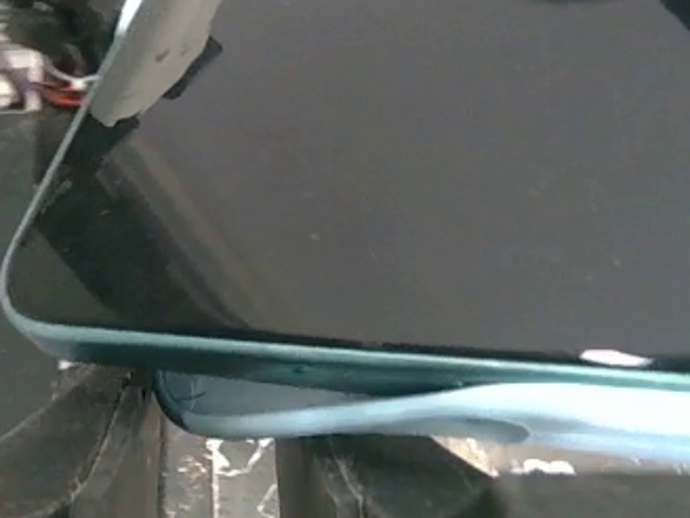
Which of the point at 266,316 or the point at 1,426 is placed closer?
the point at 266,316

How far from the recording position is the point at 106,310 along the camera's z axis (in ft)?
0.316

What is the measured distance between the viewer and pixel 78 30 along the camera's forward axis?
436 millimetres

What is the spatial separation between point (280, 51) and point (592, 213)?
4.3cm

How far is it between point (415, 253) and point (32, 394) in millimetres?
447

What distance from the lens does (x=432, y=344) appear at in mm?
82

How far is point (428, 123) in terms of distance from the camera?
0.094m

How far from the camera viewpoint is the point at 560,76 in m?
0.093

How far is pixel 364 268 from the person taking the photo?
0.291 ft

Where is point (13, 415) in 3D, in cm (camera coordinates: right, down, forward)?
(-19.9, 9.5, 47.9)

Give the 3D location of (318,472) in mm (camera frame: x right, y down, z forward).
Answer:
(-3, 21, 81)

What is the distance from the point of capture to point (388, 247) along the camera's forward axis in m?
0.090

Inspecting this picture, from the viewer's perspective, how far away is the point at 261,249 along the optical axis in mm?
93

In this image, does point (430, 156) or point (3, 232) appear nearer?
point (430, 156)

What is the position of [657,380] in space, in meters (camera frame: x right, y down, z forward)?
(0.026, 0.010, 0.075)

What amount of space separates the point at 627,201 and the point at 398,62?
3.0cm

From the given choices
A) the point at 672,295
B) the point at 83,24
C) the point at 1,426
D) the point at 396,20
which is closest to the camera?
the point at 672,295

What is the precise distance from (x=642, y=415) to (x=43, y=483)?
53mm

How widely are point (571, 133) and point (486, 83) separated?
0.036ft

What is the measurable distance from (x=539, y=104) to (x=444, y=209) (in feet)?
0.051

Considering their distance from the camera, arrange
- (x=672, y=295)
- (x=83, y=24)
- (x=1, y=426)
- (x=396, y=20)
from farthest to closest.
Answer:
(x=1, y=426) → (x=83, y=24) → (x=396, y=20) → (x=672, y=295)

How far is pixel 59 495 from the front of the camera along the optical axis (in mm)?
69

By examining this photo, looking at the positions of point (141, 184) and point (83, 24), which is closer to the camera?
point (141, 184)
